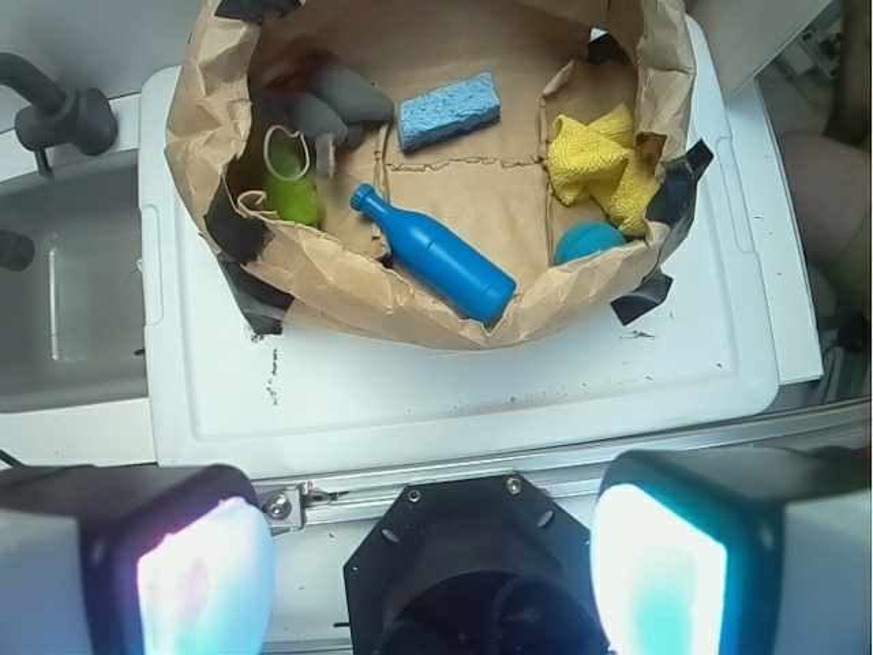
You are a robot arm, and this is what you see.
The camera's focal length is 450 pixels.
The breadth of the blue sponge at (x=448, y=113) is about 0.032 meters.
